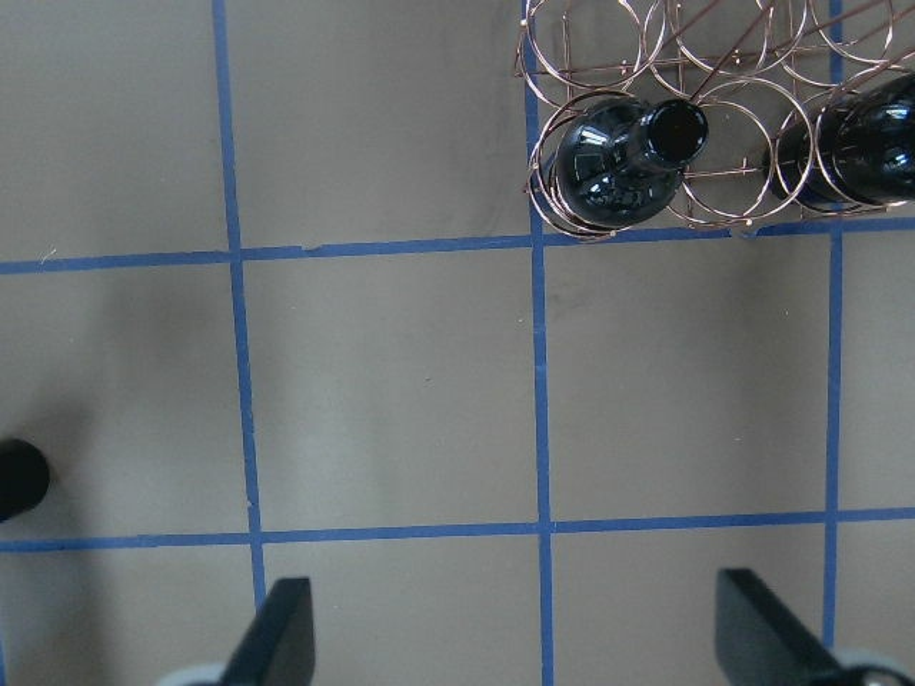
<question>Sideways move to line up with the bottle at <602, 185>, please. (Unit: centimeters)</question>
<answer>Right 6.3 cm.</answer>
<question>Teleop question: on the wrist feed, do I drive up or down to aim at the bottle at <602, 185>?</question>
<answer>Up.</answer>
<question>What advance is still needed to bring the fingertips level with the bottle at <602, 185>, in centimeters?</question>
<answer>Around 20.7 cm.</answer>
